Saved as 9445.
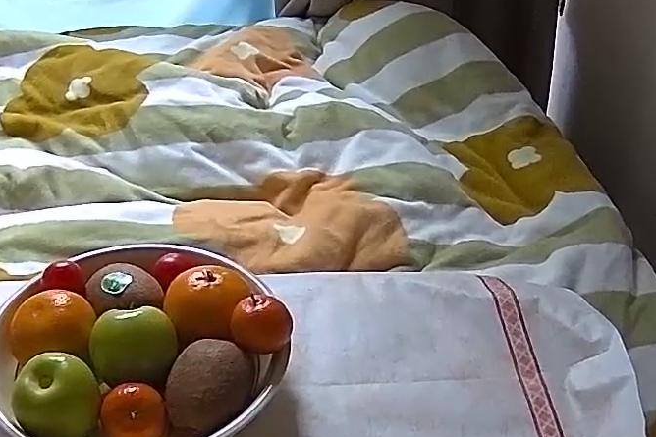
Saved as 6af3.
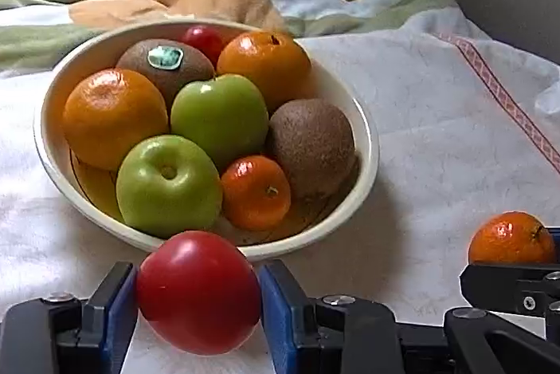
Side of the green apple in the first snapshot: left.
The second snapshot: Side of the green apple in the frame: left.
